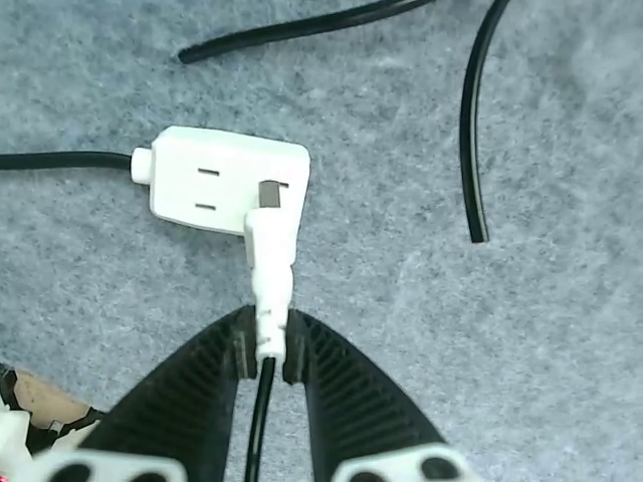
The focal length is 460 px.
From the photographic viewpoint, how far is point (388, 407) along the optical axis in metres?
0.09

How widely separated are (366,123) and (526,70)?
0.06 metres

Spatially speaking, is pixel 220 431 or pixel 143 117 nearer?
pixel 220 431

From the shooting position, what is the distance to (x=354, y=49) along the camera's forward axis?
156 mm

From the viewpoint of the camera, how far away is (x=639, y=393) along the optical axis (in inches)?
8.44

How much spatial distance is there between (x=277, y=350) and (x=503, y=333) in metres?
0.13

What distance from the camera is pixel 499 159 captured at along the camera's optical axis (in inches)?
6.62

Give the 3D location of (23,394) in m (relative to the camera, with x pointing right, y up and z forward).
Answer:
(-0.132, -0.071, 0.207)

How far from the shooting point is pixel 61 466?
7.0 cm

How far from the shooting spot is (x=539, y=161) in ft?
0.55

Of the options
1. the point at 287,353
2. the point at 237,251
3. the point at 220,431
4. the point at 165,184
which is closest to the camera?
the point at 220,431

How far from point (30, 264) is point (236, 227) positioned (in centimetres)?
9.7

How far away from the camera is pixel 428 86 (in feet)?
0.52

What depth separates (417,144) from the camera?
0.17m

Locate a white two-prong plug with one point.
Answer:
[272,256]

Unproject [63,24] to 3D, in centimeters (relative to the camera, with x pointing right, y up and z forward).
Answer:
(-8.5, 7.3, 15.5)

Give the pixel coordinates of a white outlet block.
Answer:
[216, 186]

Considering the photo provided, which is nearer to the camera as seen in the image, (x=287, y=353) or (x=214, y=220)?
(x=287, y=353)

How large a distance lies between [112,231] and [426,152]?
12.7 cm
